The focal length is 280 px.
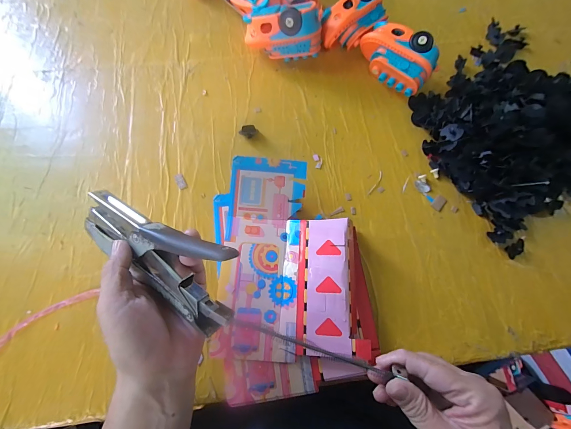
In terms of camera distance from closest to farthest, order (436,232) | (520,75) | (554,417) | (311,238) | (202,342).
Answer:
1. (202,342)
2. (311,238)
3. (436,232)
4. (520,75)
5. (554,417)

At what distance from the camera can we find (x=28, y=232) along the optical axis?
407mm

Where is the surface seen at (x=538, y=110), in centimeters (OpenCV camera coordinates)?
(41.0, -16.7, 45.9)

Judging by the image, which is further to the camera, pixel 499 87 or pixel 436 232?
pixel 499 87

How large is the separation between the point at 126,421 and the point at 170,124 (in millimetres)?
419

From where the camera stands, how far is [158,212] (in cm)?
42.4

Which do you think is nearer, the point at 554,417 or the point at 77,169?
the point at 77,169

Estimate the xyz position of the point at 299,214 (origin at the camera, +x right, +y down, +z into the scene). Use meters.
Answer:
(0.021, 0.001, 0.437)

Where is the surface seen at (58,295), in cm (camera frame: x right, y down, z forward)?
(-31.2, 11.2, 37.9)

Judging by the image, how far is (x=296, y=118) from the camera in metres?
0.497

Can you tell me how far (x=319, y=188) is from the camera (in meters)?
0.451

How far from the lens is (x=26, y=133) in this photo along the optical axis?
45.5 centimetres

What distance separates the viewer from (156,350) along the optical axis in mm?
223

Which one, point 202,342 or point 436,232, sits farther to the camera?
point 436,232

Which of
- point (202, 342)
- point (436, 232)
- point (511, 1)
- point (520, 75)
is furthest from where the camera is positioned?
point (511, 1)

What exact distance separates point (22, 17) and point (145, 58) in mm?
268

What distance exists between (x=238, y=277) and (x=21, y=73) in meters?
0.551

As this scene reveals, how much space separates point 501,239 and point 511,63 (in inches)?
13.86

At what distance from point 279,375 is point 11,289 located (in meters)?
0.381

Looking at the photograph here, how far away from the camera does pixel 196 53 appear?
53.7cm

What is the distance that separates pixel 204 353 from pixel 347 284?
0.206 metres

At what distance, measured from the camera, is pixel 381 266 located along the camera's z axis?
411 mm

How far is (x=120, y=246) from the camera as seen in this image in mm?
252
